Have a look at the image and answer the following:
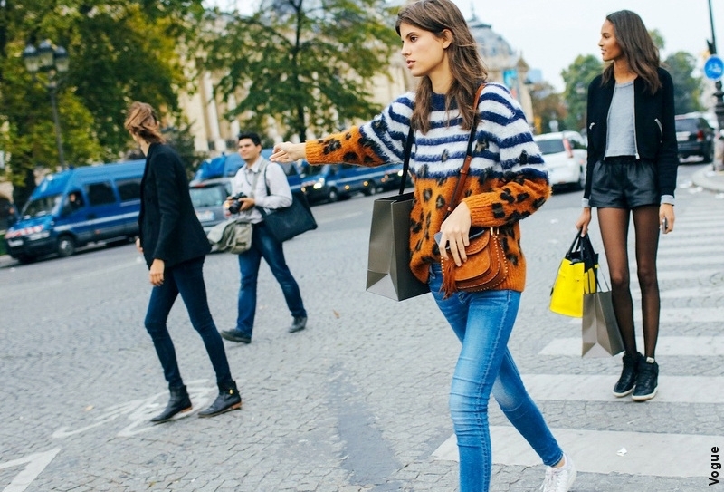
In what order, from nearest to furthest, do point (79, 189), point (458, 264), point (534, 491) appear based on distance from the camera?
1. point (458, 264)
2. point (534, 491)
3. point (79, 189)

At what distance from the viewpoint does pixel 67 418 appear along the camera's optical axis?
584cm

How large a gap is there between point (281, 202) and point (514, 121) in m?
4.88

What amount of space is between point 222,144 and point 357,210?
37.8 m

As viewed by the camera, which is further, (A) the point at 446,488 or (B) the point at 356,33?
(B) the point at 356,33

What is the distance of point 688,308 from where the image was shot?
22.2 ft

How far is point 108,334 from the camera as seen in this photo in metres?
8.98

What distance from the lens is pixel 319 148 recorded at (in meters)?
3.36

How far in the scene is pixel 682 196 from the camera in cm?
1786

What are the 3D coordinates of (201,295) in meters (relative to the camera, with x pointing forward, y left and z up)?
(5.45, 0.99, -0.31)

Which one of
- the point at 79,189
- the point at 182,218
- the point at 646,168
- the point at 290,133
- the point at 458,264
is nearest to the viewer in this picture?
the point at 458,264

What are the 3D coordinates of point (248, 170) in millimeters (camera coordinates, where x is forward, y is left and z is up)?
(7902, 1011, 668)

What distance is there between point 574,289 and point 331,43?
38.5 m

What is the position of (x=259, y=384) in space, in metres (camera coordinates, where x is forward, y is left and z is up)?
(6.05, 0.70, -0.94)

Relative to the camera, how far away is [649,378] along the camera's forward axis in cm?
458

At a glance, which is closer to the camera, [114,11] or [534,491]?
[534,491]

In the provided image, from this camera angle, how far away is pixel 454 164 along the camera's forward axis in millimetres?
3002

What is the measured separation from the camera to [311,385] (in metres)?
5.83

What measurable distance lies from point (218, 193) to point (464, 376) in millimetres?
18417

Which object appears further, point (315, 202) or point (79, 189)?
point (315, 202)

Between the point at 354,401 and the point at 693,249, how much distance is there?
6057 millimetres

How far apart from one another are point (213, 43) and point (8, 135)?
1420 cm

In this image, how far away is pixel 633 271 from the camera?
8.67m
